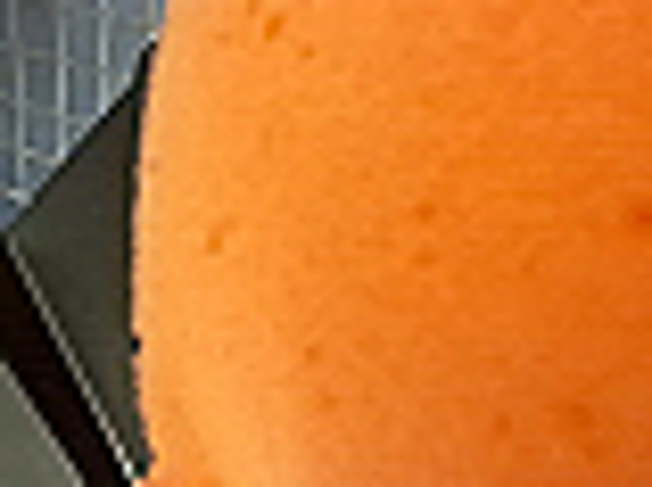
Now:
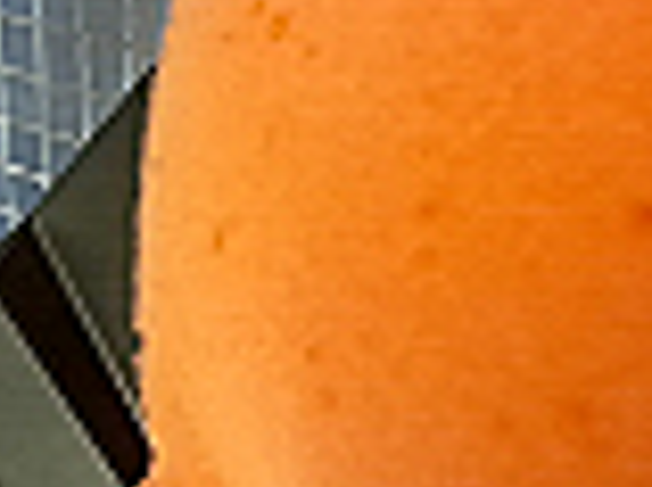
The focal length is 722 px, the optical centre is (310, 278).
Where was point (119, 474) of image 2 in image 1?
[86, 477]
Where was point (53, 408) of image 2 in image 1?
[21, 413]
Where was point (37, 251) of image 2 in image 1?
[11, 267]
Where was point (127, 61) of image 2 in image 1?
[101, 86]
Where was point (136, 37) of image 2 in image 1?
[109, 64]
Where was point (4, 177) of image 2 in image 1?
out of view
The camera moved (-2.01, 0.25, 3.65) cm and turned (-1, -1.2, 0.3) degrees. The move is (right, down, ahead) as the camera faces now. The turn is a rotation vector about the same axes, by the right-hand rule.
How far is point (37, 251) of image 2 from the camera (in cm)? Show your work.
Same point in image 1: (11, 267)
Lens distortion: small
Corrected for the turn = (11, 267) rotated by (1, 1.2, -0.3) degrees = (28, 256)
Disparity in x = 28 - 37 = -9 px, too small to triangulate
Depth ≈ 44.3 cm
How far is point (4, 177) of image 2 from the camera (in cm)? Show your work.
Same point in image 1: out of view, so can't triangulate
Depth ≈ 76.5 cm
